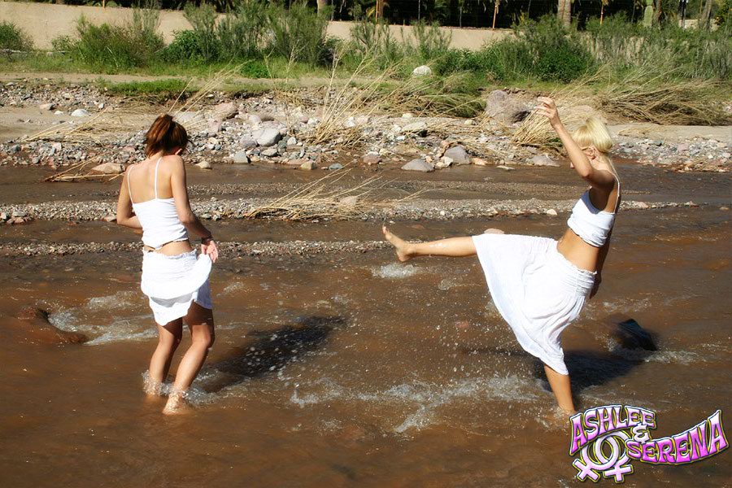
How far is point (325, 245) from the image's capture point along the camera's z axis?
299 inches

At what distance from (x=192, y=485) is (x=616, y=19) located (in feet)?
77.6

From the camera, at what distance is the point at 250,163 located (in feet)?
40.7

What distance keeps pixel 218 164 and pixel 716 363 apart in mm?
8798

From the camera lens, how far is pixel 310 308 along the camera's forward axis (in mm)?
5984

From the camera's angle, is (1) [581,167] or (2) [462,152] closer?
(1) [581,167]

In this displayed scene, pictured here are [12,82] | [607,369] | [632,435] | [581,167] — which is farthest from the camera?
[12,82]

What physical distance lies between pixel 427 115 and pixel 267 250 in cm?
935

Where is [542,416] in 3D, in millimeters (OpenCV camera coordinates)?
(1091, 1071, 4449)

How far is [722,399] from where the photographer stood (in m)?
4.73

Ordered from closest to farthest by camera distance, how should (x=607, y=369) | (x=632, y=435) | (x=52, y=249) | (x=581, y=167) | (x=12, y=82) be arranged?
(x=581, y=167), (x=632, y=435), (x=607, y=369), (x=52, y=249), (x=12, y=82)

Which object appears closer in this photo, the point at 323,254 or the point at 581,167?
the point at 581,167

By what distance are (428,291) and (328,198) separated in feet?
9.16

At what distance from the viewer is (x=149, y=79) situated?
60.6 feet

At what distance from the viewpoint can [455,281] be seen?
22.2 feet

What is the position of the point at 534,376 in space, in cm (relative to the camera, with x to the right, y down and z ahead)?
(118, 93, 503)

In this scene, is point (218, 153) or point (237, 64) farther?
point (237, 64)

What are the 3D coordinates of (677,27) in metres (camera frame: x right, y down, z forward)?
(9.80, -6.83, 22.62)

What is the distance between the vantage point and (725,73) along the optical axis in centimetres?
2188

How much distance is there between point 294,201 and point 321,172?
330 centimetres

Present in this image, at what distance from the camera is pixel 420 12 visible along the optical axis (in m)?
33.3

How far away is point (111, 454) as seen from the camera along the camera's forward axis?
3.86 metres

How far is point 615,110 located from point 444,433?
15.4 meters
